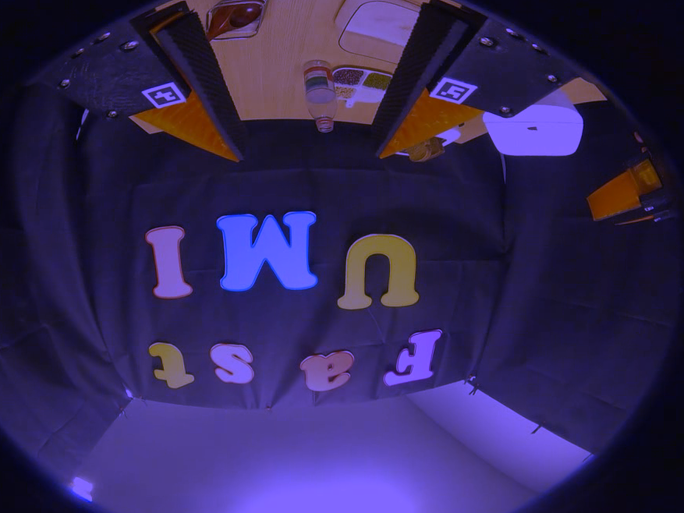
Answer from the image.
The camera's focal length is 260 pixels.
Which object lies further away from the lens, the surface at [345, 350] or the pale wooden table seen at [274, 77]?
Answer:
the surface at [345, 350]
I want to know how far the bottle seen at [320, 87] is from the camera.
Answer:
386 millimeters
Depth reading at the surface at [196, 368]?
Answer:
929 millimeters
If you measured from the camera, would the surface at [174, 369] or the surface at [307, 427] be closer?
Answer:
the surface at [174, 369]
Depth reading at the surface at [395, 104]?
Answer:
95 millimeters
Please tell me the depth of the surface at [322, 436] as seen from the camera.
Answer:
2189 millimeters
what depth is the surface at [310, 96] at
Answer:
391 millimeters
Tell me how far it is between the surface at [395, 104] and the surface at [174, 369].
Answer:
1350 millimeters
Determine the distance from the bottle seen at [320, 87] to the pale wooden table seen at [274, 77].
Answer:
167 millimeters
